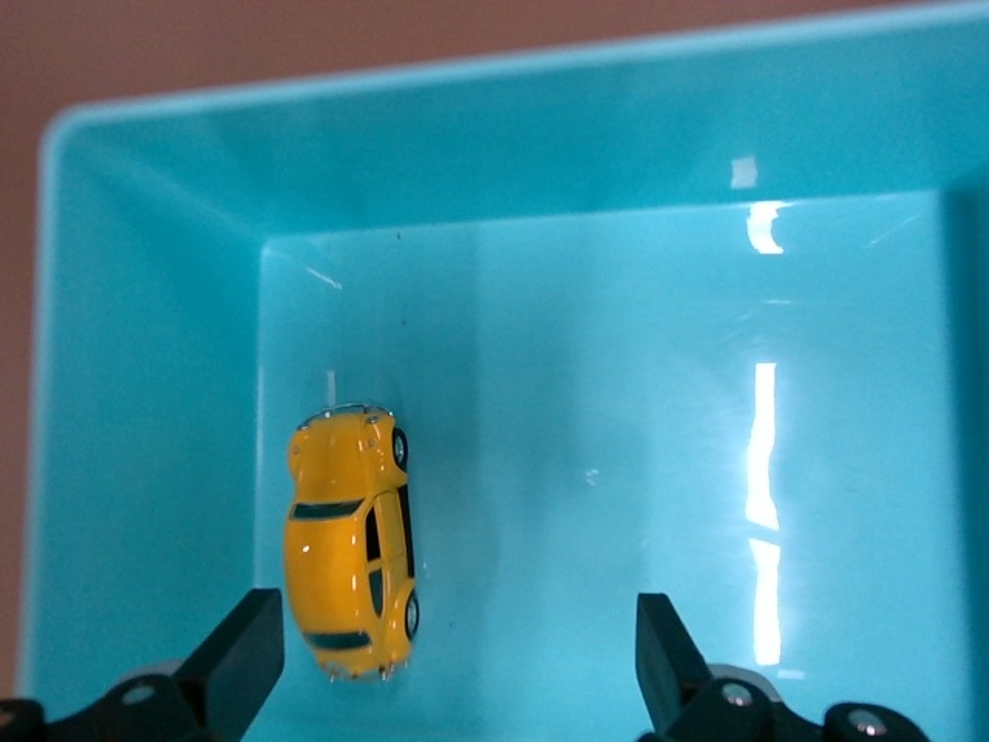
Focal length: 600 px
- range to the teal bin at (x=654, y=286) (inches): 9.4
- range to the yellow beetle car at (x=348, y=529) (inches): 8.4
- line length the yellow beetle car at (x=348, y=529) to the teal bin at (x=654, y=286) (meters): 0.149
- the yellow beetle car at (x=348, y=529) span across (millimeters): 48
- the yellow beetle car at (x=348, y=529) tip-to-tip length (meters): 0.100
